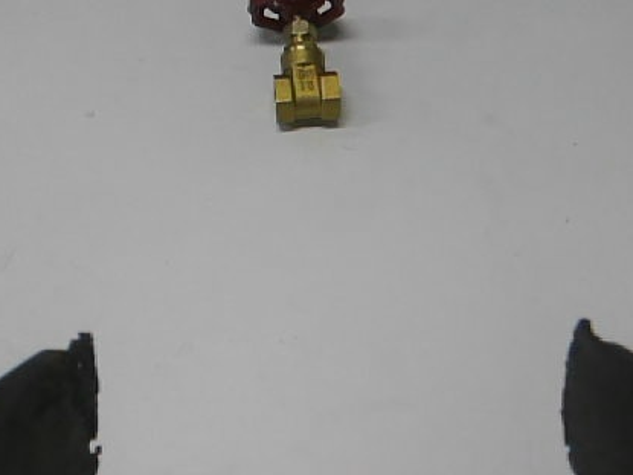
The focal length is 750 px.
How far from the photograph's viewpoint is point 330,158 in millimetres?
392

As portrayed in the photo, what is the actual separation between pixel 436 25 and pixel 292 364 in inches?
8.48

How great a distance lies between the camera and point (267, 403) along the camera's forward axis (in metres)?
0.34

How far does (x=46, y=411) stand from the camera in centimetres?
9.5

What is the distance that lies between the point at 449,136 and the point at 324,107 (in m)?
0.07

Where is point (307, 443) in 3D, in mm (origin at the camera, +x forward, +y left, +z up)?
(330, 4, -90)

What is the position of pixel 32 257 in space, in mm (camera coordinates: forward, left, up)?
(364, 137, -9)

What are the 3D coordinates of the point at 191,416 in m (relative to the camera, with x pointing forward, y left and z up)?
(0.334, 0.055, -0.079)

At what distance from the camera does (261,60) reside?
0.42 meters

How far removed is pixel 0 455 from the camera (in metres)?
0.08

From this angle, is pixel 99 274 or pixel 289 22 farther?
pixel 289 22

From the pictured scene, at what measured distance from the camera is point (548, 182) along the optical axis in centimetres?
38.8

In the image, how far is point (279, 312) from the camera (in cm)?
35.5

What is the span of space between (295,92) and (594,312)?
183 mm

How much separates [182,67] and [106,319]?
0.486 feet

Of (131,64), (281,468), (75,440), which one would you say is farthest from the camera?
(131,64)

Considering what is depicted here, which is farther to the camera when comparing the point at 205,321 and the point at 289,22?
the point at 289,22

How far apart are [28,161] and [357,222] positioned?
0.17m

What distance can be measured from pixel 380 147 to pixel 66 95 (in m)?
0.17

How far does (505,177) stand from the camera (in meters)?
0.39

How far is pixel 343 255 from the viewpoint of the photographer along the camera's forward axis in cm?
36.8

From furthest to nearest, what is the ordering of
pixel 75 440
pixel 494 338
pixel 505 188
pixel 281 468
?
pixel 505 188 → pixel 494 338 → pixel 281 468 → pixel 75 440

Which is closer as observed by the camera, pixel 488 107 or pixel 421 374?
pixel 421 374
